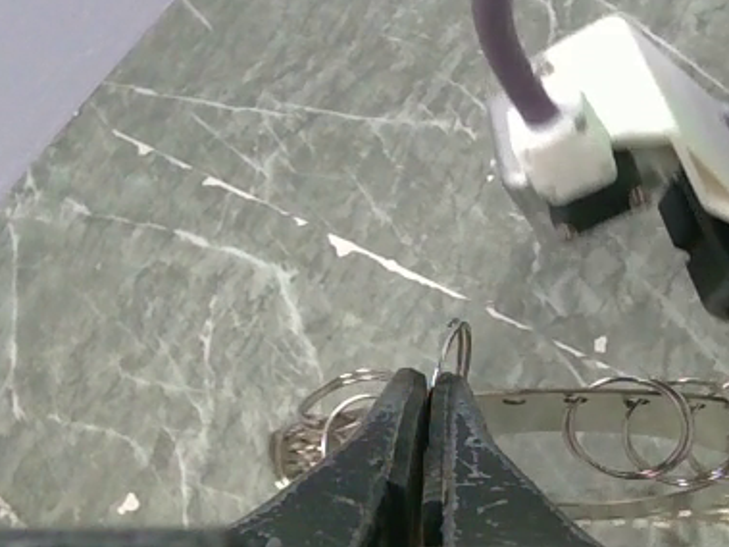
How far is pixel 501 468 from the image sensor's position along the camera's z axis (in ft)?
0.315

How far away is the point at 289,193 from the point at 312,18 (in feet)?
0.494

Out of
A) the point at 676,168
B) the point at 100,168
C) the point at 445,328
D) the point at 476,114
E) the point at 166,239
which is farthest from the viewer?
the point at 100,168

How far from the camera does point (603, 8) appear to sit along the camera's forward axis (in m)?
0.485

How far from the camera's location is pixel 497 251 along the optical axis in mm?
432

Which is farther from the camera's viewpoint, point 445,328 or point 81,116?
point 81,116

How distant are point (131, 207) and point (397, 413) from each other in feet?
1.588

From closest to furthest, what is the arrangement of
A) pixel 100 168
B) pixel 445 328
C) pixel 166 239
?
1. pixel 445 328
2. pixel 166 239
3. pixel 100 168

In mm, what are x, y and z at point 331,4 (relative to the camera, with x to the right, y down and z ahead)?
(-21, -188, 592)

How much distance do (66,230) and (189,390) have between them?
181 mm

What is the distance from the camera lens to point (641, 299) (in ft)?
1.259

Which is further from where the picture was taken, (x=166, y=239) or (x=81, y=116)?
(x=81, y=116)

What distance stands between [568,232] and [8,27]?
20.44 inches

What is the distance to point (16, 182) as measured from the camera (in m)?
0.641

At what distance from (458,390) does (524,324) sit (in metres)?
0.282

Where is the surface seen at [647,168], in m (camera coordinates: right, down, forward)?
(0.067, -0.025, 0.191)

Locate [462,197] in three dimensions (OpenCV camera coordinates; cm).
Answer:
(5.6, -4.2, 46.0)

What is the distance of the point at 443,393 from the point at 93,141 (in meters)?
0.551

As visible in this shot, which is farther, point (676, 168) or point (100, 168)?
point (100, 168)

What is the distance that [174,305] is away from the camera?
512 mm

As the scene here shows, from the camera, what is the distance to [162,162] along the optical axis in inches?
22.91

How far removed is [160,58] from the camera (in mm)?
643

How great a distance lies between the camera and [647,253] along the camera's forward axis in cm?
39.4
